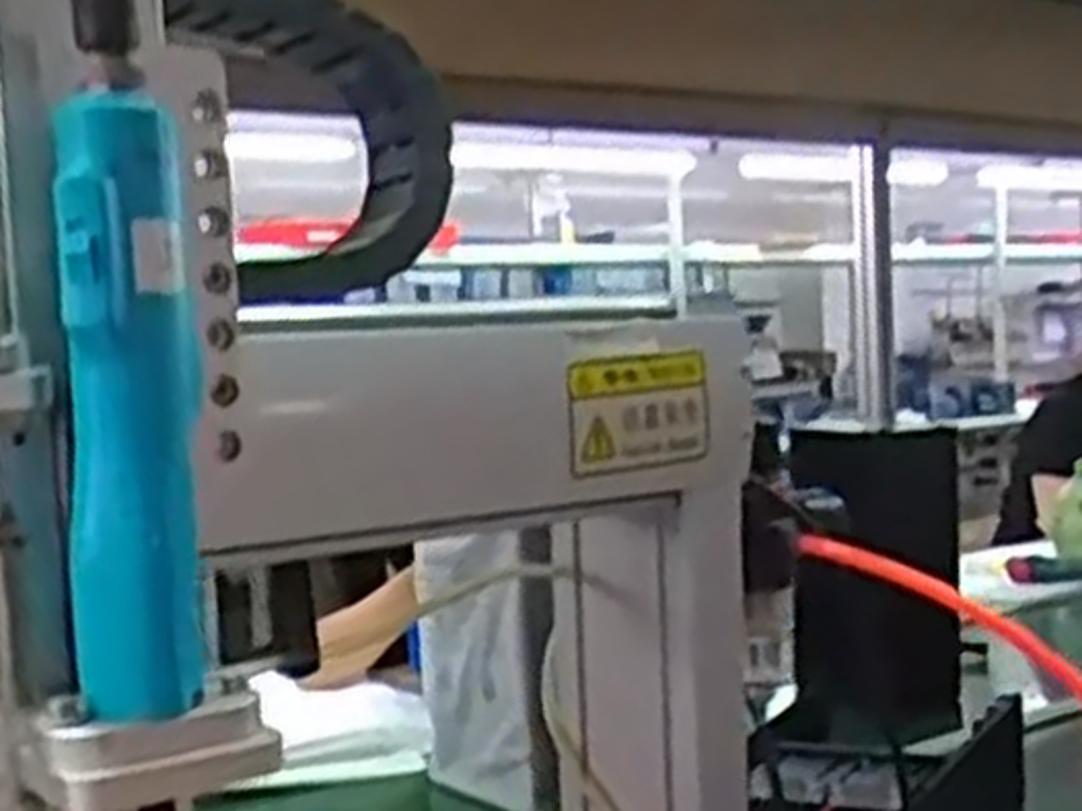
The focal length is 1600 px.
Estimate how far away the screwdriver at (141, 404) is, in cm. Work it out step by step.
Opposite edges: (116, 86), (145, 718)
Physical size across the line of sight ≈ 17.5 cm
Size in the image = √((145 - 116)² + (718 - 86)²) = 633 px
Distance from the camera = focal length · physical size / size in the image = 1600 · 17.5 / 633 = 44.2 cm
